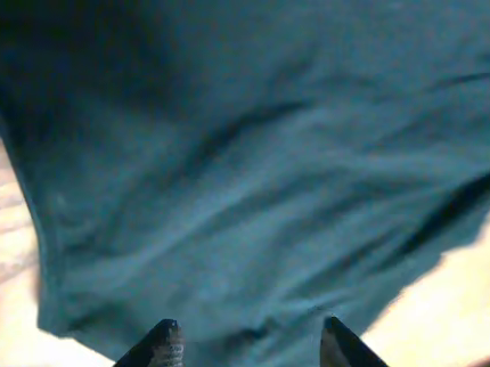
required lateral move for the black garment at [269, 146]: right
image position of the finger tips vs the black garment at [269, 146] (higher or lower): lower
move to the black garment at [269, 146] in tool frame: right 1.2 cm / up 2.3 cm / forward 9.1 cm
